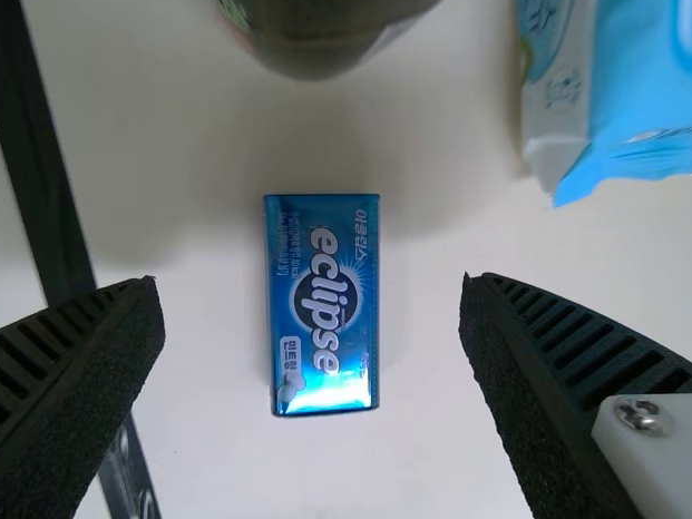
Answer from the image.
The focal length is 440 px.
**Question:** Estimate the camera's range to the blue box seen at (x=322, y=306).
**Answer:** Estimated at 156 mm.

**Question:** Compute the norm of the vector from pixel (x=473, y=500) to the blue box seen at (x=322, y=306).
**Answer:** Approximately 125 mm.

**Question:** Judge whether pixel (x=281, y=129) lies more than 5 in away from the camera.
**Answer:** Yes.

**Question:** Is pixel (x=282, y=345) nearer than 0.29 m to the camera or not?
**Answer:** Yes.

